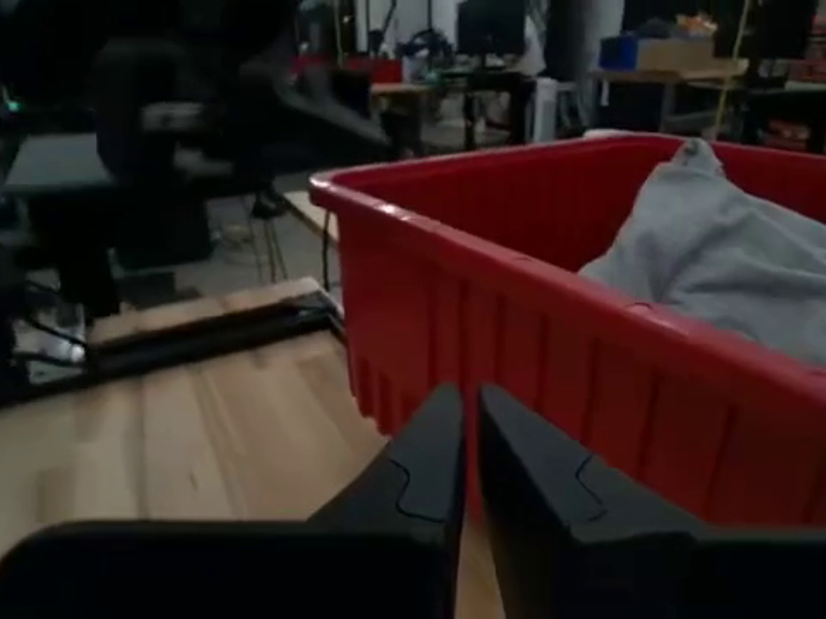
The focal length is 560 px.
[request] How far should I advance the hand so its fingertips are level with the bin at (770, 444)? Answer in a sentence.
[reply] The approach depth from the fingertips to the bin is about 6.8 cm.
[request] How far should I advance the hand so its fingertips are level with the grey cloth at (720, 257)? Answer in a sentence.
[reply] The approach depth from the fingertips to the grey cloth at (720, 257) is about 16.9 cm.
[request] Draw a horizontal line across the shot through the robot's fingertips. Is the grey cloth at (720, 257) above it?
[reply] Yes.
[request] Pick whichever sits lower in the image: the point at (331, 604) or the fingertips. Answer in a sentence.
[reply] In the image, the point at (331, 604) appears lower than the fingertips.
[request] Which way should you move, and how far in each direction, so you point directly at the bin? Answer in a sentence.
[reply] Getting the TCP in line with the bin takes 11.2 cm right and 5.5 cm down.
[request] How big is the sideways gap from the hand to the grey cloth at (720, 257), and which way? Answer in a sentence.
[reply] I need to move sideways to line up with the grey cloth at (720, 257), and the move is 13.9 cm right.
